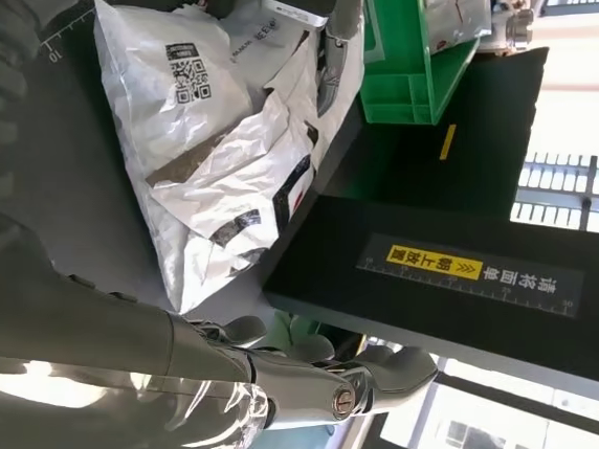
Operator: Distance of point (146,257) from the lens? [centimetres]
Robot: 32.6 cm
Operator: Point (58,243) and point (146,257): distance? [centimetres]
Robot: 6.4 cm
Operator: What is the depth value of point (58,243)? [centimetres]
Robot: 27.3 cm
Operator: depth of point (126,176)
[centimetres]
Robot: 30.5 cm
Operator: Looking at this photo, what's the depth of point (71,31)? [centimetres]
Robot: 26.6 cm
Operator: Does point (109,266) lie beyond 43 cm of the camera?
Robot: no
